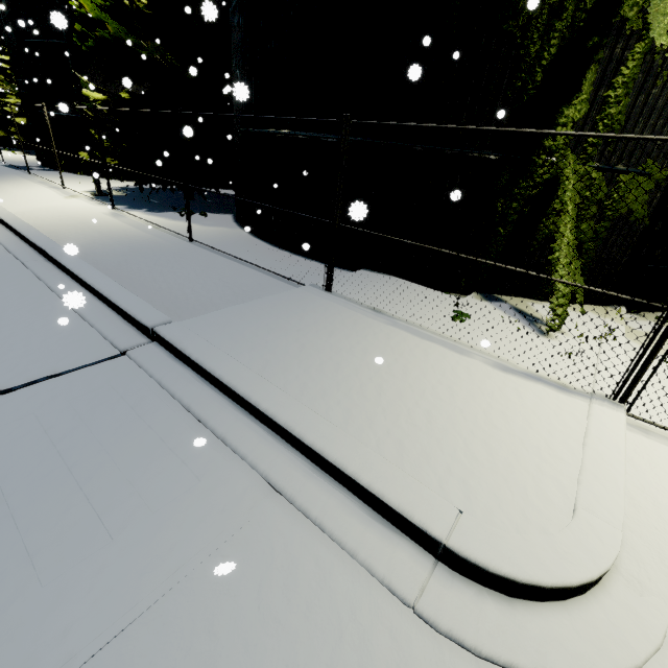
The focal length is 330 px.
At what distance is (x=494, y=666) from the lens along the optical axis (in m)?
2.06

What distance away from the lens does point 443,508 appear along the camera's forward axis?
8.66ft

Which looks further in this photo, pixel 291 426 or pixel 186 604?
pixel 291 426

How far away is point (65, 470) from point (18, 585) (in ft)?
3.00

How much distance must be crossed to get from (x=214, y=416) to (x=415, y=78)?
4.21m

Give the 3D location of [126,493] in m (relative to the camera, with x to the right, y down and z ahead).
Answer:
(-1.71, 1.32, 2.76)

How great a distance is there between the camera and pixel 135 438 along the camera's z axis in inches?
128

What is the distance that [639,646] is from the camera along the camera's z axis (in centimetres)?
217

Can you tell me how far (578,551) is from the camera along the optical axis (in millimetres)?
2451

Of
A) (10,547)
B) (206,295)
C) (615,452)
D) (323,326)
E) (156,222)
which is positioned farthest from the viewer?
(156,222)

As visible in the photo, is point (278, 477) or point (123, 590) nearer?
point (123, 590)

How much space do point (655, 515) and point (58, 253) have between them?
32.7ft

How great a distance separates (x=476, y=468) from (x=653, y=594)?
1387 millimetres

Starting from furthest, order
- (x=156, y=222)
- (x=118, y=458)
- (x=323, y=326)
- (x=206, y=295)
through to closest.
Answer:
(x=156, y=222) → (x=206, y=295) → (x=323, y=326) → (x=118, y=458)

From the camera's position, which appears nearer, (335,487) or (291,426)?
(335,487)

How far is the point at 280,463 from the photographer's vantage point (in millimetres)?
3098

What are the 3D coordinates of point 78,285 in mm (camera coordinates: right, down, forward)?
(-4641, -883, 6074)

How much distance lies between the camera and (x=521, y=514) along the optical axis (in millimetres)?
2699

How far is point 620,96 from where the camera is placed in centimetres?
584

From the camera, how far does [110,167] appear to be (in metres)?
14.2

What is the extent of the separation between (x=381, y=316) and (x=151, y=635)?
4.83 meters

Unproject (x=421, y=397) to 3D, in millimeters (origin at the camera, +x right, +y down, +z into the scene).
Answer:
(1025, 743, 3930)

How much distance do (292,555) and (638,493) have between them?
3312 millimetres
